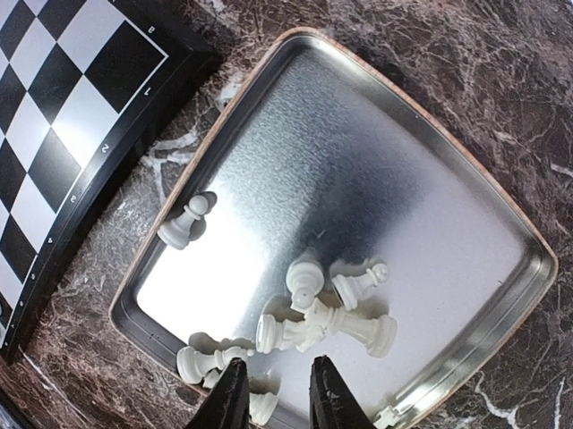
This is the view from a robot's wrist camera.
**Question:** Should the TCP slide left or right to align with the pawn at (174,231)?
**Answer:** left

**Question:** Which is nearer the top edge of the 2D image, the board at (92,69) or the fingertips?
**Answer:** the board at (92,69)

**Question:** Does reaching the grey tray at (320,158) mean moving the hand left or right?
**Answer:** right

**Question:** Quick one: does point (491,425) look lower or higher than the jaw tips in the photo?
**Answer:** lower

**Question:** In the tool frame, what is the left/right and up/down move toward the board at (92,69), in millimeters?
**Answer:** 85mm left, 99mm up

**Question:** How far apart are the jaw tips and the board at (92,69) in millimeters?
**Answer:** 147mm

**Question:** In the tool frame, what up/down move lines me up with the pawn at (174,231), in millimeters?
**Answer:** 28mm up

